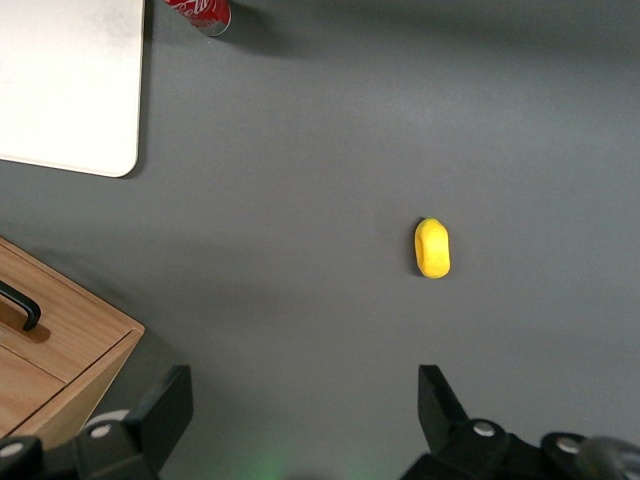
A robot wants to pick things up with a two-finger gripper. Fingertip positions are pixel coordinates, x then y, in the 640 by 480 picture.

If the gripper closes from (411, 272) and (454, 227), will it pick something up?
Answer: Yes

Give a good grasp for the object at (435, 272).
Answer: [[408, 248], [451, 245]]

